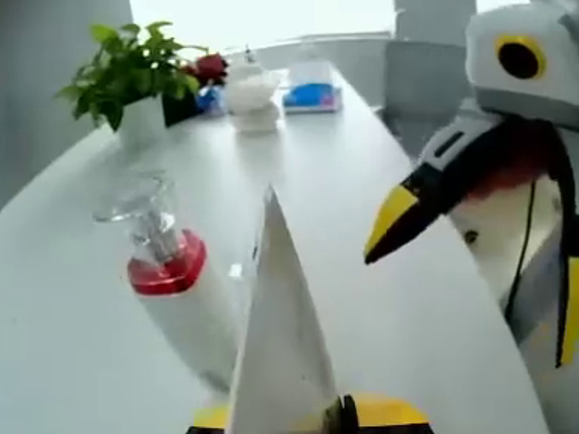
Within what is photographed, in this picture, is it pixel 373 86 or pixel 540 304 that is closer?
pixel 540 304

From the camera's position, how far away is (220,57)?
120.8 cm

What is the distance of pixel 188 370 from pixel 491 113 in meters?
0.301

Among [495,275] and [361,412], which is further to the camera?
[495,275]

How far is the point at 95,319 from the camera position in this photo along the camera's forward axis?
11.87 inches

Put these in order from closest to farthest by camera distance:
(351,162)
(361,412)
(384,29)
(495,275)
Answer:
1. (361,412)
2. (351,162)
3. (495,275)
4. (384,29)

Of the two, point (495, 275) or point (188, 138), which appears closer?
point (188, 138)

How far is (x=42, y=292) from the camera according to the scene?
35.5 cm

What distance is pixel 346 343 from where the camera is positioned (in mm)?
243

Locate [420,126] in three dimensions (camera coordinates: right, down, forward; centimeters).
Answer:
(55.9, -40.5, 126.3)

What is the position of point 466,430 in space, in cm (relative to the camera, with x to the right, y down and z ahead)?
(12.6, 14.5, 16.0)

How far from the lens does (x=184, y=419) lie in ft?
0.655

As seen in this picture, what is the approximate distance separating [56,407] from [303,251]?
0.317 metres

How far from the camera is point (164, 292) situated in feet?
0.469

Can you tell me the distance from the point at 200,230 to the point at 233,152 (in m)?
0.265

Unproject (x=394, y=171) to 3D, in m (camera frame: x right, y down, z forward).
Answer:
(0.164, -0.074, 0.478)

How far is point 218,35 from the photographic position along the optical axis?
74.72 inches

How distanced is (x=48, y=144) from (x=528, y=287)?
306.2 cm

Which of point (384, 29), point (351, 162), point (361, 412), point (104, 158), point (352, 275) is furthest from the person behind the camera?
point (384, 29)

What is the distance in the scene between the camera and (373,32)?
185.8 cm

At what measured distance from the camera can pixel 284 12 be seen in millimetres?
1819

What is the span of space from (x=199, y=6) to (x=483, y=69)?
2.258m

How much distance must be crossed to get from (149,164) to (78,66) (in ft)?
6.746
